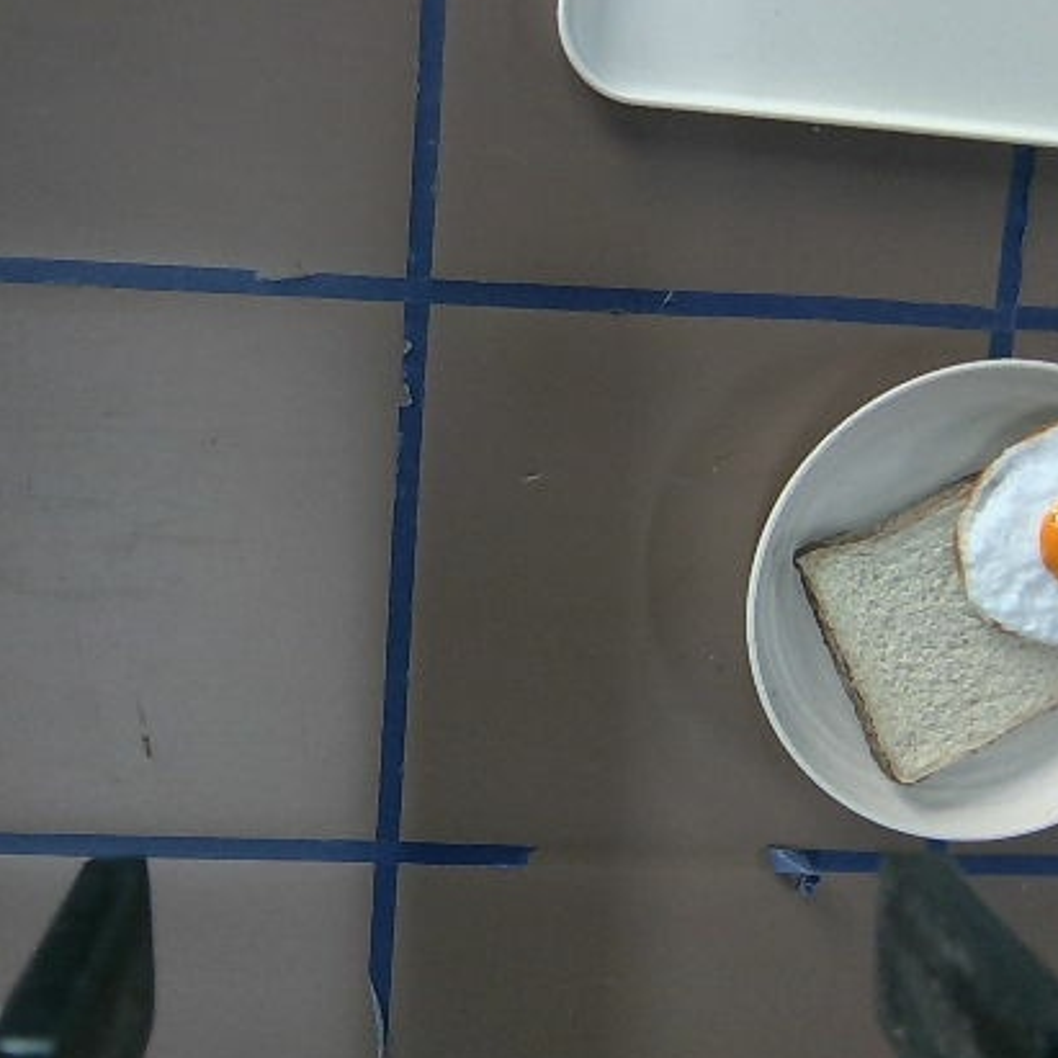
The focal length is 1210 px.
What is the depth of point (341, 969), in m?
0.53
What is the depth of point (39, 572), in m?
0.49
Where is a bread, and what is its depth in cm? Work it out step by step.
Location: (938, 683)
Edges: (920, 502), (1028, 719)
Span in the image = √((1028 − 920)² + (719 − 502)²) = 242 px
True span ≈ 10.3 cm
Distance = focal length × true span ÷ span in the image = 1210 × 10.3 ÷ 242 = 51.5 cm
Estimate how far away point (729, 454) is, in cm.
49.1
